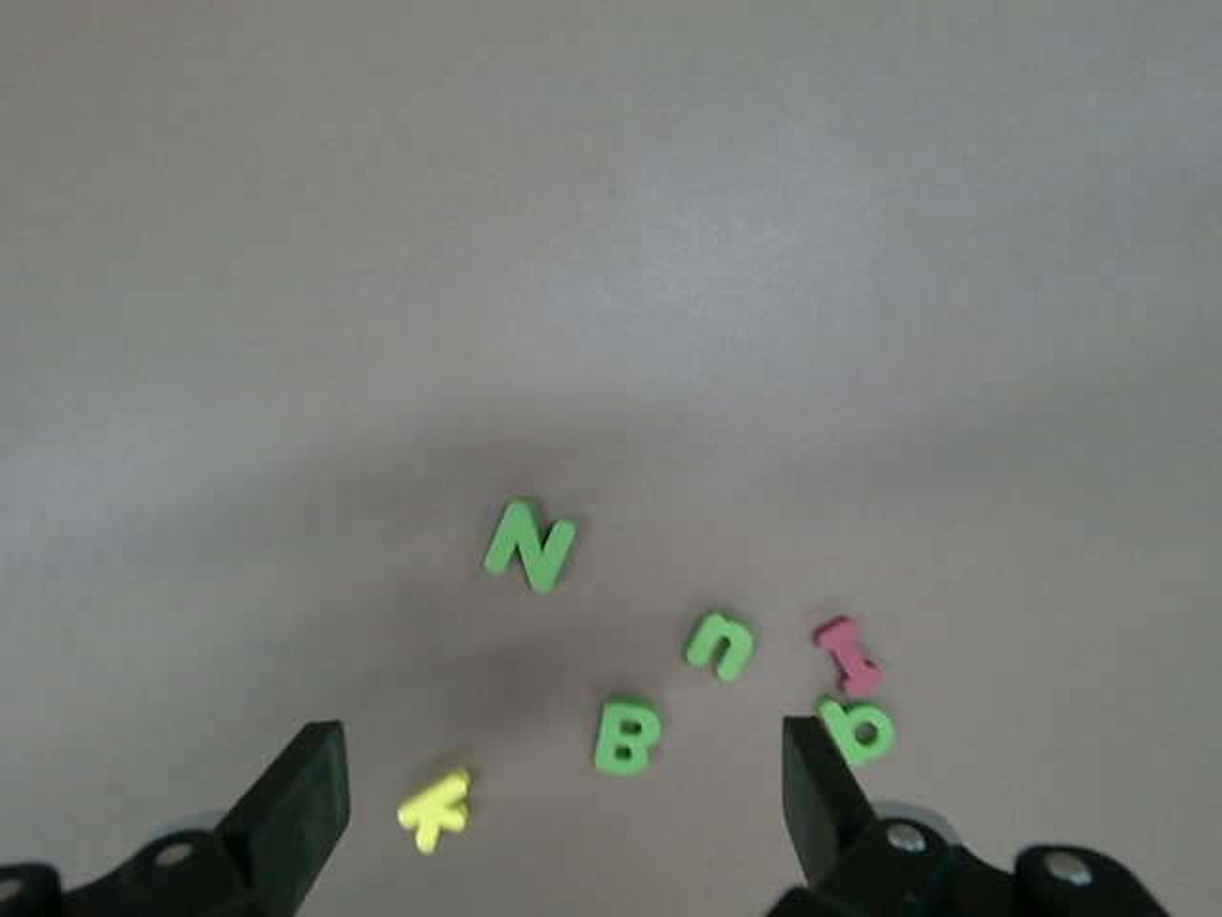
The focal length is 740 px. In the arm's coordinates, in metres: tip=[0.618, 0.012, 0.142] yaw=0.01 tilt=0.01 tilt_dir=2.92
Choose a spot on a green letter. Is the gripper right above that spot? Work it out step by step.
Green letter: pixel (718, 629)
Spot straight below the gripper: (587, 564)
Gap right in the image ≈ 0.054 m
Gap up in the image ≈ -0.028 m
Image right, in the arm's axes = (cos(yaw), sin(yaw)) = (cos(0.01), sin(0.01)) = (1.000, 0.010)
Image up, in the arm's axes = (-sin(yaw), cos(yaw)) = (-0.010, 1.000)
Move = gap right · image right + gap up · image up = 0.054 · (1.000, 0.010) + (-0.028) · (-0.010, 1.000) = (0.054, -0.027) m
Target = tip + move = (0.618, 0.012) + (0.054, -0.027) = (0.672, -0.015) m
Length of the move = √(0.054² + (-0.027)²) = 0.060 m
Lined up (within 0.02 m)? 0.060 ≥ 0.02, so no
